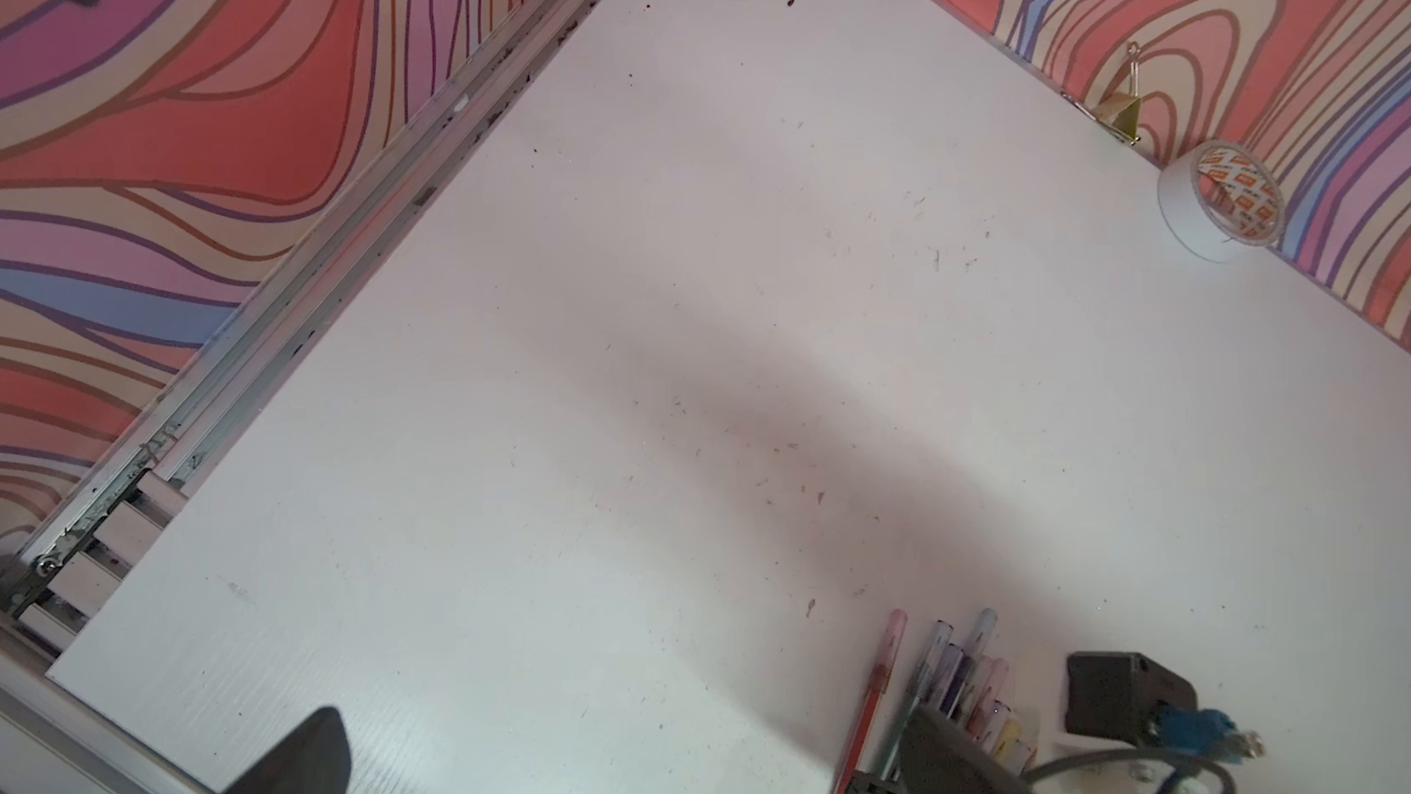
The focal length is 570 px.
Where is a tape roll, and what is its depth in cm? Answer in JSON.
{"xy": [1216, 186], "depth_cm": 46.0}
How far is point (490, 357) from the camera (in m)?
0.344
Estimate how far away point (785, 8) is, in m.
0.449
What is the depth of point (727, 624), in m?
0.334
